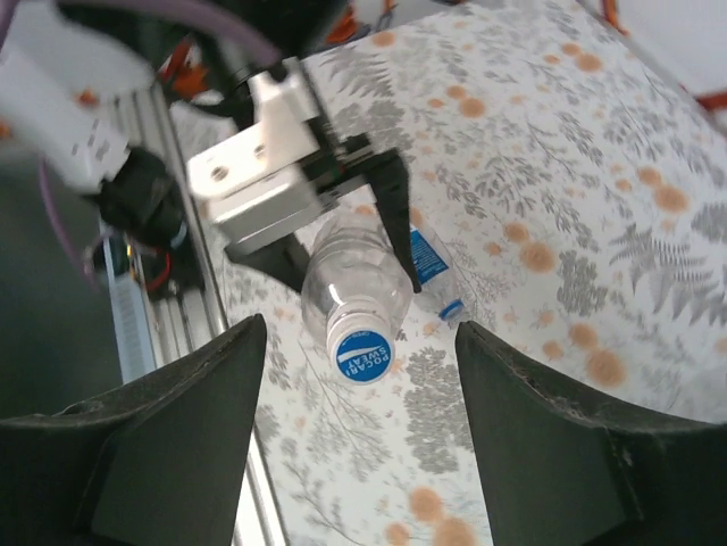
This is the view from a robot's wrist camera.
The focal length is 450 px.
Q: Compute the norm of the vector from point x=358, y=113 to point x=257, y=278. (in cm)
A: 30.3
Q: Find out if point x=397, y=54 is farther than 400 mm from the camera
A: yes
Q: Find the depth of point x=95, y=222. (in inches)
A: 24.9
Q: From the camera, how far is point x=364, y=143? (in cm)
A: 23.5
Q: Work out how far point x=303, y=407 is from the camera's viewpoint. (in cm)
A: 48.9
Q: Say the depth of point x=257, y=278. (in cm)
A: 56.8
